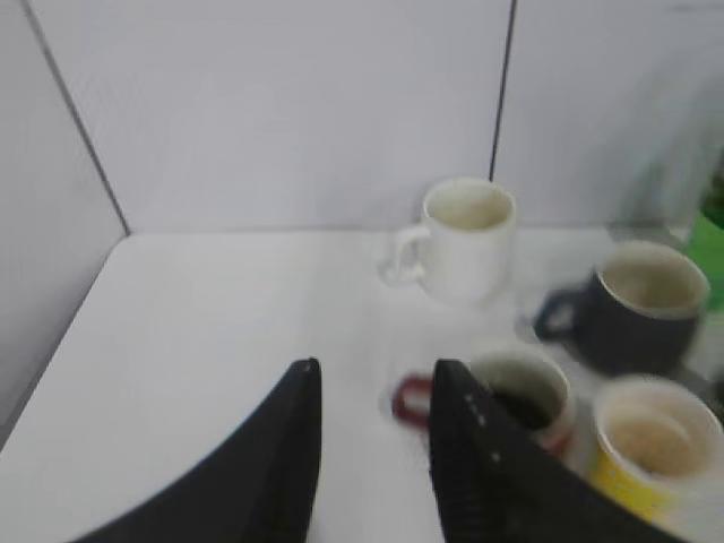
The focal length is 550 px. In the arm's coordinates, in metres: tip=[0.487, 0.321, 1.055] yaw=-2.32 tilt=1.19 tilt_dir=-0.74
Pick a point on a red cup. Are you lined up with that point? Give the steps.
Red cup: pixel (523, 391)
Going straight down, the gripper lands: below the image
Gap right in the image ≈ 0.106 m
Gap up in the image ≈ 0.157 m
Image right, in the arm's axes = (cos(yaw), sin(yaw)) = (cos(-2.32), sin(-2.32)) = (-0.681, -0.732)
Image up, in the arm's axes = (-sin(yaw), cos(yaw)) = (0.732, -0.681)
Move = gap right × image right + gap up × image up = 0.106 × (-0.681, -0.732) + 0.157 × (0.732, -0.681) = (0.043, -0.185) m
New position = tip + move = (0.487, 0.321) + (0.043, -0.185) = (0.530, 0.136) m
Length of the move = √(0.043² + (-0.185)²) = 0.190 m
Lined up (within 0.02 m)? 0.190 ≥ 0.02, so no
